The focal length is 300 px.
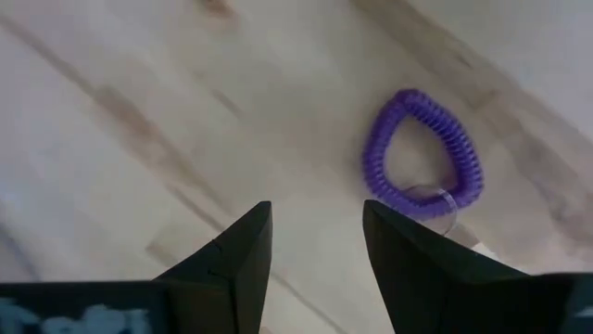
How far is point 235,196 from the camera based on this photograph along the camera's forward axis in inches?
5.83

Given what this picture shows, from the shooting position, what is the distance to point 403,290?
0.254 ft

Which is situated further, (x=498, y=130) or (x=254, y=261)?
(x=498, y=130)

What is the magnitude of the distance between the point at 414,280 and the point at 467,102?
7.8 cm

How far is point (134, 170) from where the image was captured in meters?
0.15

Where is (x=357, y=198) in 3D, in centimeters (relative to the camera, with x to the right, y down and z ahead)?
(2.8, 1.5, 13.7)

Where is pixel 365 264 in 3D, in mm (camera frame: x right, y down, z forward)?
(35, 49, 148)

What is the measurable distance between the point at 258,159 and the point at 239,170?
1.2cm

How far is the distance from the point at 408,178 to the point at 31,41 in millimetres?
184

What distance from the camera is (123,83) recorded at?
13.9 centimetres

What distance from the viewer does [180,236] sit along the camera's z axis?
0.16m

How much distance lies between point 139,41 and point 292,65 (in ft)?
0.23

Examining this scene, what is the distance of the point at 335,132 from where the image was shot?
0.13m

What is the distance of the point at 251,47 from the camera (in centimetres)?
12.4

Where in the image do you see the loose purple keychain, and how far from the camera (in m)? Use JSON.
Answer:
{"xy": [422, 152], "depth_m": 0.124}

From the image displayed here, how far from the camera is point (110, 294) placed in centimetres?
3.4

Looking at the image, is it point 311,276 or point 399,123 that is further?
point 311,276
